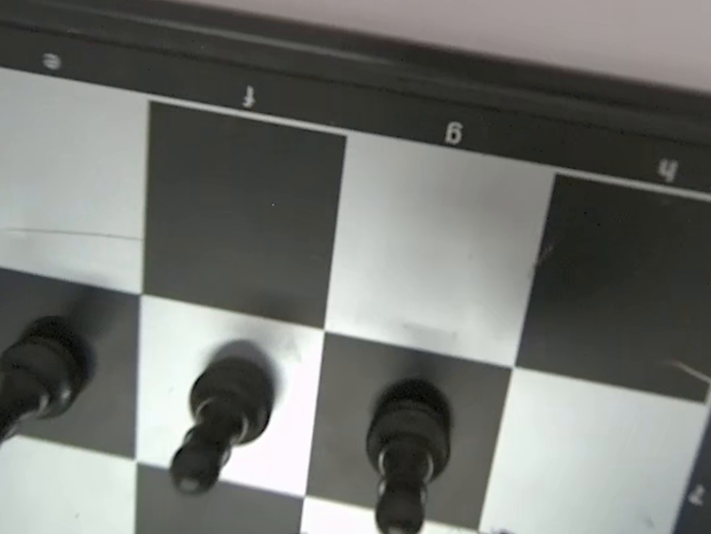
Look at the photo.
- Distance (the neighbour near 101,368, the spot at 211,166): Not in this picture
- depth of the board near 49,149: 12 cm
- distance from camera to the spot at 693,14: 11 cm
